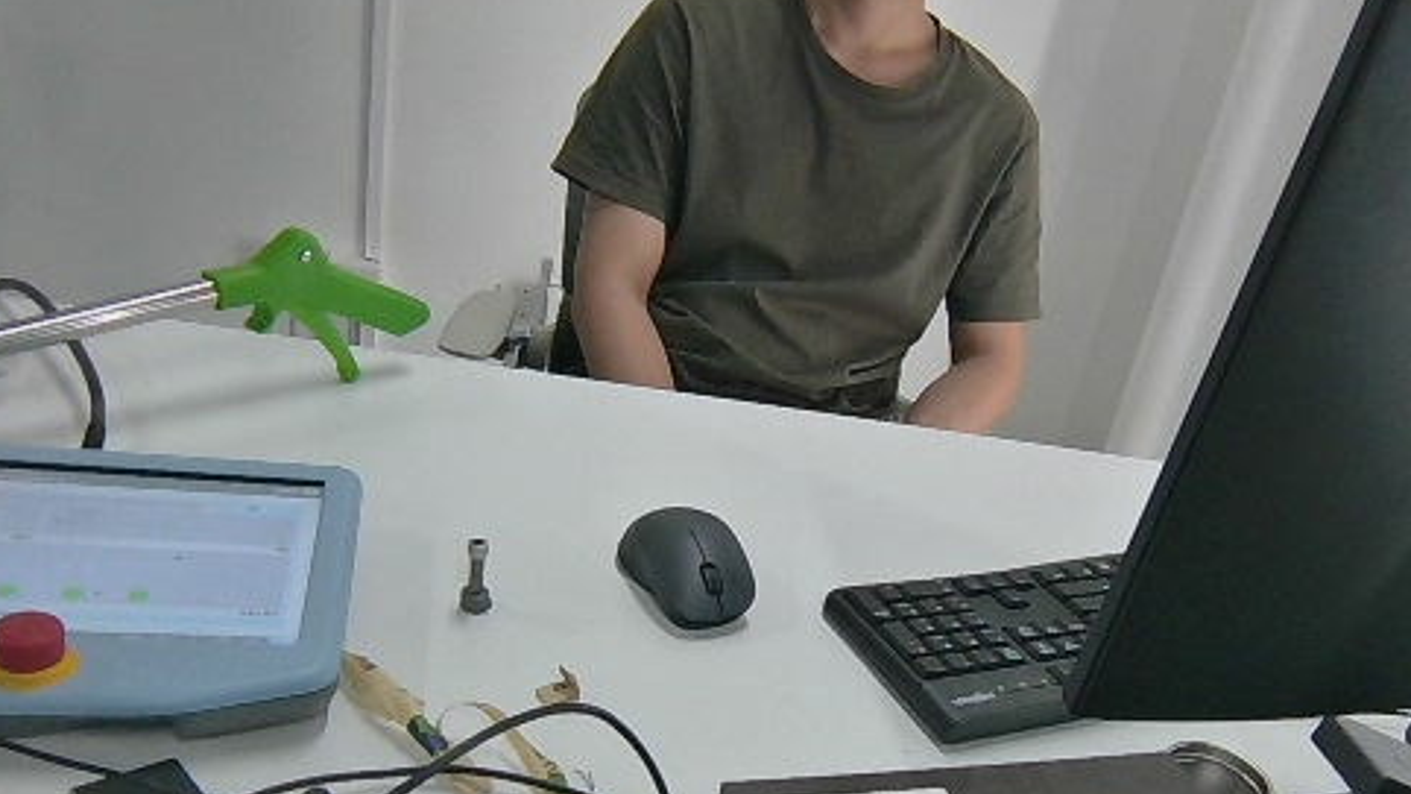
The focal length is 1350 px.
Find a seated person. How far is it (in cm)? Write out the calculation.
Position in the image: (809, 165)
Edge pixels: (557, 155), (1037, 162)
Size in the image = √((1037 − 557)² + (162 − 155)²) = 480 px
True size ≈ 49.9 cm
Distance from the camera = focal length × true size / size in the image = 1350 × 49.9 / 480 = 140.3 cm
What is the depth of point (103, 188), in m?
2.07
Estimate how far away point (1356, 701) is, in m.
0.58
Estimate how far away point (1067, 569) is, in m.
0.91
